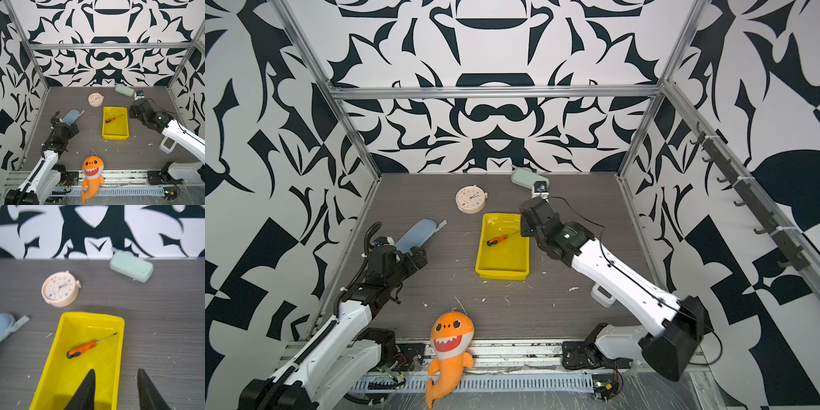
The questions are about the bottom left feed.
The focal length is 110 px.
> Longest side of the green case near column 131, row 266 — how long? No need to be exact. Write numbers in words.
Seven inches.
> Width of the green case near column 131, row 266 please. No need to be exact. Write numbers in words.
Three inches.
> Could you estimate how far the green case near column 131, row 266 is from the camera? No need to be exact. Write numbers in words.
Seventeen inches.
